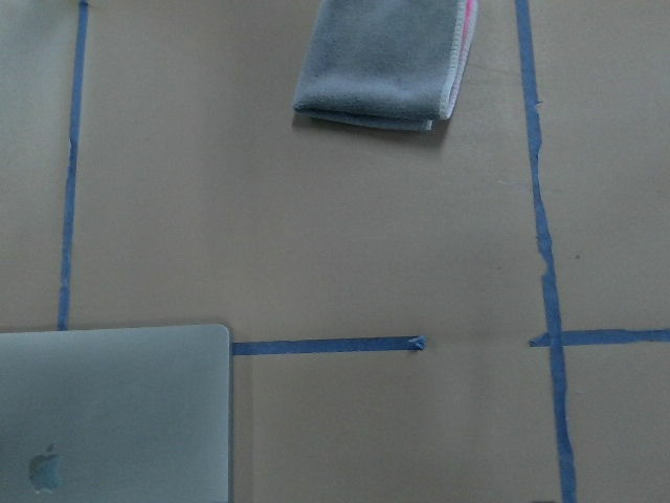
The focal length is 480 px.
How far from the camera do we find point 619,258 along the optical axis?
0.346m

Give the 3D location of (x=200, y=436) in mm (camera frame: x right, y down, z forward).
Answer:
(-104, 143, 370)

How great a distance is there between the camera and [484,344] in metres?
0.353

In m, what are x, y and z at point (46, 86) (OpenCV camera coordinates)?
(-0.280, -0.158, 0.466)

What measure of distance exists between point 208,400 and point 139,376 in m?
0.063

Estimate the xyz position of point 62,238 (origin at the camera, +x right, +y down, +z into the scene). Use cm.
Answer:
(-24.5, -1.0, 43.3)

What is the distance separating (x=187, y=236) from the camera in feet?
1.349

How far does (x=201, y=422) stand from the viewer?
1.221 feet

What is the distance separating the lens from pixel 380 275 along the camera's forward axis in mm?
376

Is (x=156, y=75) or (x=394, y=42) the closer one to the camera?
(x=394, y=42)

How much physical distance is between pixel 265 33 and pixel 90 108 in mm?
179

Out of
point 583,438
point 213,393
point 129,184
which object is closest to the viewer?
point 583,438

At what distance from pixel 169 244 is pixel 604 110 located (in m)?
0.364

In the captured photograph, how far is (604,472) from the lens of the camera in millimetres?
324

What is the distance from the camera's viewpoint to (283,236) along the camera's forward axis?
1.298 feet

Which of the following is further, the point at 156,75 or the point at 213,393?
the point at 156,75

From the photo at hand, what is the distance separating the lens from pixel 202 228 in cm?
41.0

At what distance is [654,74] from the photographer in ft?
1.196

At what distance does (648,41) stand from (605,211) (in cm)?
14.0

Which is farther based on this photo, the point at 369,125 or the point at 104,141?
the point at 104,141

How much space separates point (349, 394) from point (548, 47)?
0.313 metres

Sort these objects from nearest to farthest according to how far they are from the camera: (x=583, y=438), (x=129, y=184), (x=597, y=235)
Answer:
(x=583, y=438)
(x=597, y=235)
(x=129, y=184)

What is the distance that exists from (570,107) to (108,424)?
0.439 meters
